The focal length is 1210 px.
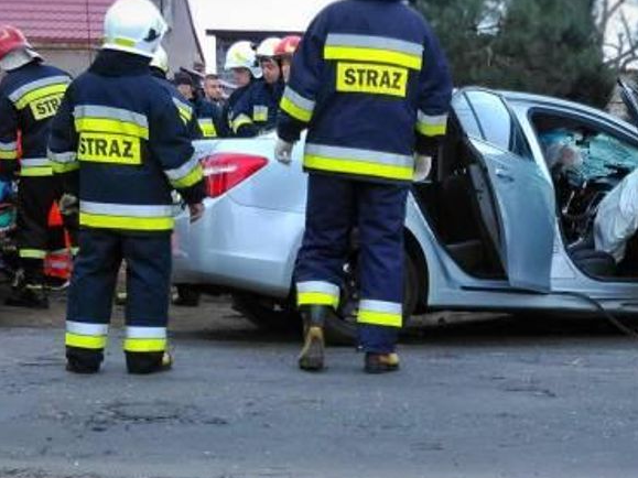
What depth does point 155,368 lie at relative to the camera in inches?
238

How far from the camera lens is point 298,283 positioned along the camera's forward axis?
20.4 ft

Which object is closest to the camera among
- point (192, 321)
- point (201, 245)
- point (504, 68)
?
point (201, 245)

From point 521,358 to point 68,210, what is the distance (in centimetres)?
266

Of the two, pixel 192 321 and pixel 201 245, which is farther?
pixel 192 321

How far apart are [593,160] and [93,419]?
14.4 ft

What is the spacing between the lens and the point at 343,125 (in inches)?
235

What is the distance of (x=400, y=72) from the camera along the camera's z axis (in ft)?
19.6

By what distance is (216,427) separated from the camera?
4.96 metres

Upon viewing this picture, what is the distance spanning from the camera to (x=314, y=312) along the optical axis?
6166 millimetres

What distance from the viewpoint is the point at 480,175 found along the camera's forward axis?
7031 mm

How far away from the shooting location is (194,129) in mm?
8987

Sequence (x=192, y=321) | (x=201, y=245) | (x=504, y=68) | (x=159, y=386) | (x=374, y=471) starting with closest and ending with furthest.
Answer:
1. (x=374, y=471)
2. (x=159, y=386)
3. (x=201, y=245)
4. (x=192, y=321)
5. (x=504, y=68)

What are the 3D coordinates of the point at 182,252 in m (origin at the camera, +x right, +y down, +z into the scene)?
(-0.79, 0.08, 6.97)

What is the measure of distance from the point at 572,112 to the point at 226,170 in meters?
2.28

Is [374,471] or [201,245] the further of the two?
[201,245]

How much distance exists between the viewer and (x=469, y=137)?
7.07m

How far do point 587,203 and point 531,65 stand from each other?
20.3 feet

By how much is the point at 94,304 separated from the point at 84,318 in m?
0.09

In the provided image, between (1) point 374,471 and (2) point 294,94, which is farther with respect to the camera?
(2) point 294,94

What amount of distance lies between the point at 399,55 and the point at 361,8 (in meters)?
0.29

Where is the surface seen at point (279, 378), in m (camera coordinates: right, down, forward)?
(-0.20, 0.69, 5.94)

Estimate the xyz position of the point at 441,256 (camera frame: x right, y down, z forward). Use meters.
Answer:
(0.72, 0.10, 7.06)
